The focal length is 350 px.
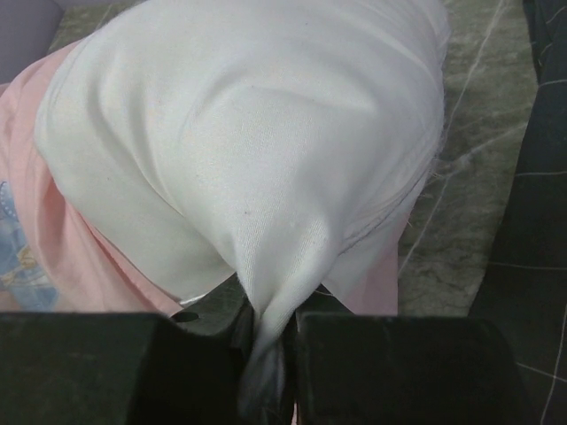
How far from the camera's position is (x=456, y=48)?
0.422 meters

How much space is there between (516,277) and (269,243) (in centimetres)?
30.9

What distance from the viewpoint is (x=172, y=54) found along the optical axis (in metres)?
0.133

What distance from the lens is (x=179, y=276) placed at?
0.495 ft

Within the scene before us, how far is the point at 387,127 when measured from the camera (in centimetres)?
12.3

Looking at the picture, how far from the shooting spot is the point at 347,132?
0.374 ft

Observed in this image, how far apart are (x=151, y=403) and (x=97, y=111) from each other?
0.134 m

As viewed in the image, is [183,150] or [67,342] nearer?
[67,342]

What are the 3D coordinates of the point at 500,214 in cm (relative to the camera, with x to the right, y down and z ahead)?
(21.6, 0.4, 35.5)

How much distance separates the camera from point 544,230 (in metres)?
0.306

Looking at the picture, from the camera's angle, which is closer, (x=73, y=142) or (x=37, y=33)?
(x=73, y=142)

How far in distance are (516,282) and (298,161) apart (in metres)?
0.302

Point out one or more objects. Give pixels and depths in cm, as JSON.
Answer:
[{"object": "pillow", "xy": [248, 133], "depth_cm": 11.1}]

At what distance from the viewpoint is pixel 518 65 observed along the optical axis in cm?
39.4

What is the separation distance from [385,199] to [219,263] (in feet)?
0.232

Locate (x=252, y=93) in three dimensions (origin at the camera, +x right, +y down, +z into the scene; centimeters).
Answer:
(-1.3, -4.0, 11.8)

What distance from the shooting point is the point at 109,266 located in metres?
0.161
